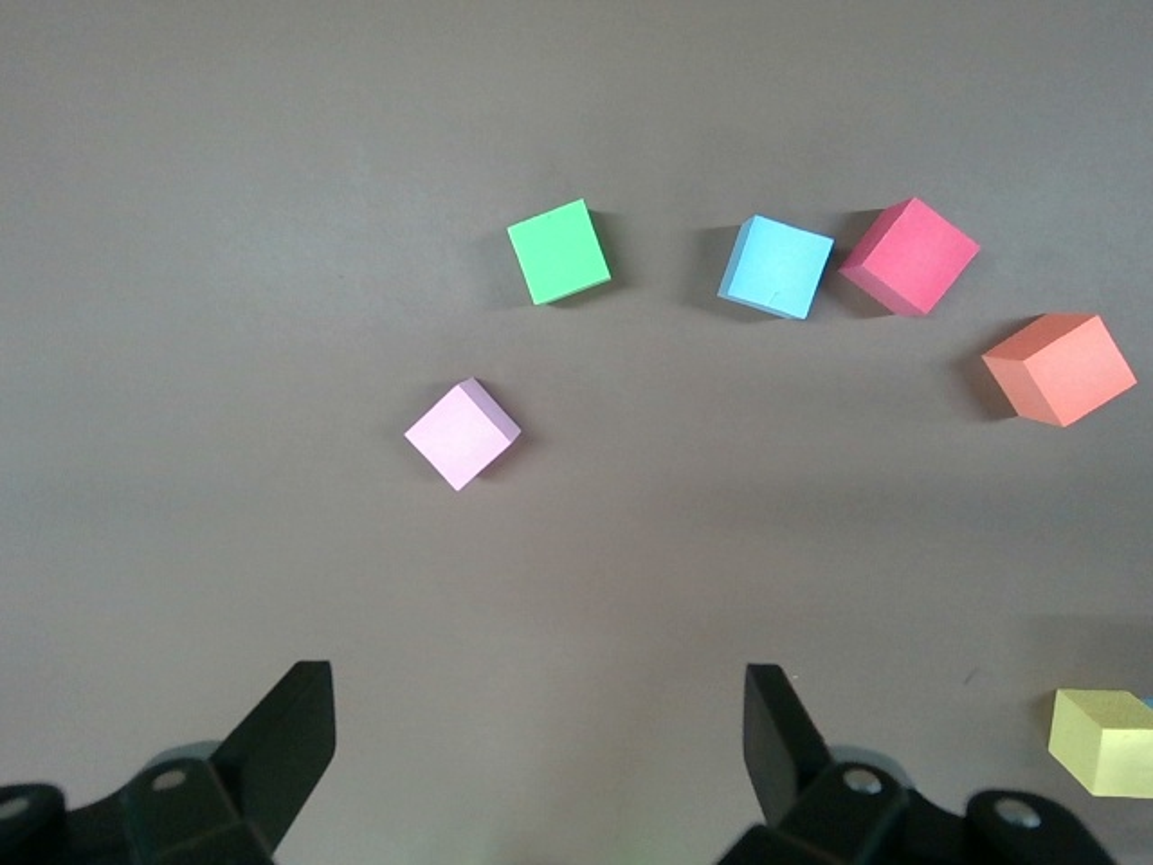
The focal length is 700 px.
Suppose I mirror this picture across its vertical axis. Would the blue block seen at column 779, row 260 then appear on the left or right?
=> left
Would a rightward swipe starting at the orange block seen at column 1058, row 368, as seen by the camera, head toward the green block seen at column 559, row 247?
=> no
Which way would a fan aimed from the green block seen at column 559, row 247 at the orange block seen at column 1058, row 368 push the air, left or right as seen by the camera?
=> right
